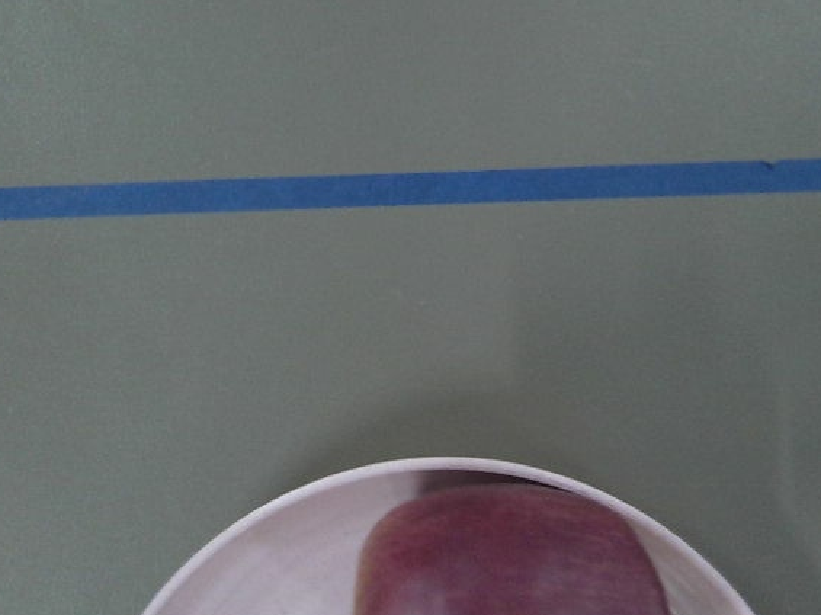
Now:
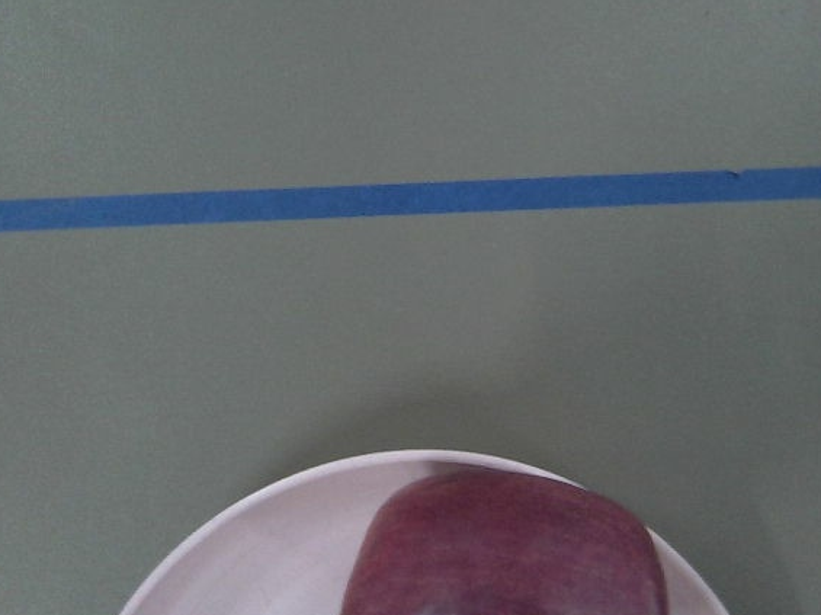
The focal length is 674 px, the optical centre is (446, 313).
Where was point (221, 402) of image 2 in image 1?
[239, 395]
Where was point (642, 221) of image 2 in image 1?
[673, 213]
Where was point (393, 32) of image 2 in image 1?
[417, 16]
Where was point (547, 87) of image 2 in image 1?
[575, 74]
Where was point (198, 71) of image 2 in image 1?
[216, 56]
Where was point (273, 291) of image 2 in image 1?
[293, 282]
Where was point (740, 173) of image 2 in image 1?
[774, 164]
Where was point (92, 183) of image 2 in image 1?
[107, 171]
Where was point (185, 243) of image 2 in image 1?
[202, 233]
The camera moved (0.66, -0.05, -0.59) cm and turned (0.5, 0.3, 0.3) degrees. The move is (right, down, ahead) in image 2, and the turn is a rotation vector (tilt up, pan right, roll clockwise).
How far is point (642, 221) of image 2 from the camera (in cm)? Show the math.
Match in image 1: (673, 213)
Lens distortion: small
With the camera's turn undone = (673, 213) rotated by (-0.5, -0.3, -0.3) degrees = (668, 218)
Disparity in x = 668 − 642 = 26 px
Pixels from centre = 668 − 446 = 222 px
Depth = (focal length × move right − pixels from centre × move ahead) / disparity = (674 × 0.66 − 222 × (-0.59)) / 26 = (444.84 − (-130.98)) / 26 = 575.82 / 26 = 22.1 cm
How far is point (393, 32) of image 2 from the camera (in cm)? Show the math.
Match in image 1: (417, 16)
Lens distortion: small
With the camera's turn undone = (417, 16) rotated by (-0.5, -0.3, -0.3) degrees = (412, 23)
Disparity in x = 412 − 393 = 19 px
Pixels from centre = 412 − 446 = -34 px
Depth = (focal length × move right − pixels from centre × move ahead) / disparity = (674 × 0.66 − (-34) × (-0.59)) / 19 = (444.84 − 20.06) / 19 = 424.78 / 19 = 22.4 cm
